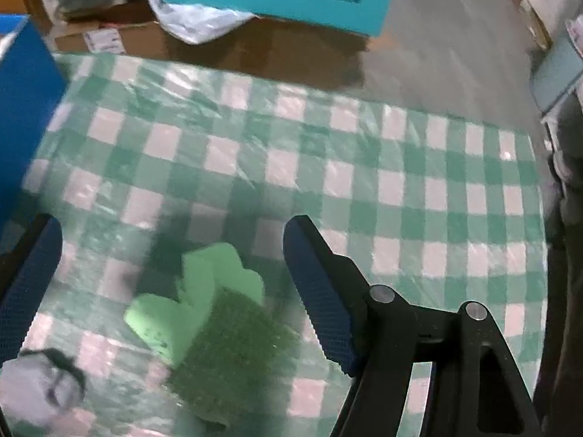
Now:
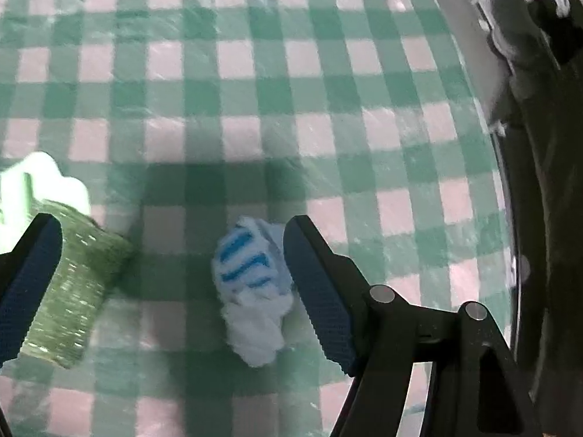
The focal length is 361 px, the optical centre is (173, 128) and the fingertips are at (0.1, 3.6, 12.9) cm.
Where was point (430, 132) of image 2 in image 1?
[508, 266]
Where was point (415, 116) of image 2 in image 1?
[501, 252]
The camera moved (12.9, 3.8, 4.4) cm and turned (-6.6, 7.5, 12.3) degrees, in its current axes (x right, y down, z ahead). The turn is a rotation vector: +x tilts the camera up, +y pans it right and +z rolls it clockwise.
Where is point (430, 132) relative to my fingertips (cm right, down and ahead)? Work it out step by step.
In image 1: (508, 266)
Lens distortion: too large to triangulate
Estimated depth ≈ 25.2 cm
Right of the camera ≈ 22.0 cm
Down from the camera ≈ 0.3 cm
Offset = (right, down, depth) − fingertips = (22.0, 0.3, 25.2) − (0.1, 3.6, 12.9) = (21.9, -3.3, 12.3) cm
Between the fingers? no
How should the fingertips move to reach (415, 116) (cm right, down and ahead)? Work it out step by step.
In image 1: (501, 252)
Lens distortion: too large to triangulate
Estimated depth ≈ 26.1 cm
Right of the camera ≈ 21.0 cm
Down from the camera ≈ -1.1 cm
Offset = (right, down, depth) − fingertips = (21.0, -1.1, 26.1) − (0.1, 3.6, 12.9) = (20.9, -4.7, 13.2) cm
Between the fingers? no
